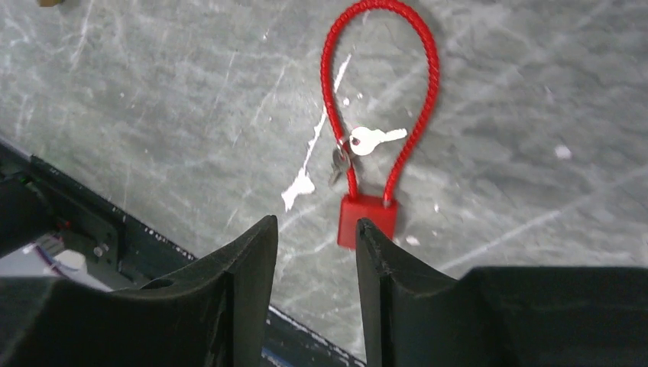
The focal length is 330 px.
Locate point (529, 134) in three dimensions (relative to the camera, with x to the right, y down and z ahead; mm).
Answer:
(98, -23, 162)

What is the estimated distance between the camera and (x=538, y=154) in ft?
0.541

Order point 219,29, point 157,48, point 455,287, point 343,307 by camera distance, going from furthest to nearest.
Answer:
point 343,307
point 157,48
point 219,29
point 455,287

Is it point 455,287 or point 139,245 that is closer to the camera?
point 455,287

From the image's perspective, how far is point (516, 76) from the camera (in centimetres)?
15.4

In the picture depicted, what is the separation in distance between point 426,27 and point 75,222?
36.5 cm

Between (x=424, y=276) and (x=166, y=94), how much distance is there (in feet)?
0.724

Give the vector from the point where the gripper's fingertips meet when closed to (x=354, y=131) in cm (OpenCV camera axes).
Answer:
(2.0, -4.8, 4.4)

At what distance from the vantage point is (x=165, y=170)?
265mm

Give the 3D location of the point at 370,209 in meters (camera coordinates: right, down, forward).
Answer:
(0.023, 0.016, 0.192)

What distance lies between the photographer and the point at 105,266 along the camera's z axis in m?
0.350

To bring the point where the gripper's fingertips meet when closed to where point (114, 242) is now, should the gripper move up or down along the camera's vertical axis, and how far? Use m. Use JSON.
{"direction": "down", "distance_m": 0.041}

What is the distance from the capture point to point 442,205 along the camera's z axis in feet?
0.638

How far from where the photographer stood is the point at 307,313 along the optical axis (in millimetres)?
279

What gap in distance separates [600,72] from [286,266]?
0.739 ft

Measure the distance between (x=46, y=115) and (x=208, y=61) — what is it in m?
0.192

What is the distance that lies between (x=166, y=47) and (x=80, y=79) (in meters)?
0.096

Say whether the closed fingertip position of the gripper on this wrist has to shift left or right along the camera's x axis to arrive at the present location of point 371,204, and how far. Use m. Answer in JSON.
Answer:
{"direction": "right", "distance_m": 0.030}

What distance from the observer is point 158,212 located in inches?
11.45

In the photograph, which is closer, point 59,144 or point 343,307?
point 343,307

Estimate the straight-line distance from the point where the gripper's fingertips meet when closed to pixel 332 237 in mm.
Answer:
87

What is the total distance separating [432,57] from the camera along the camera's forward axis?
0.155 m

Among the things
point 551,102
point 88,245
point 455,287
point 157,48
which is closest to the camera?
point 455,287

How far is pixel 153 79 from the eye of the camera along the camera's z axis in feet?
0.750

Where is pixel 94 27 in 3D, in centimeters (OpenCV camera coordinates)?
(-16.4, -10.7, 22.8)

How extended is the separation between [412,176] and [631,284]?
0.530 feet

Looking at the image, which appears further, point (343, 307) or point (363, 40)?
point (343, 307)
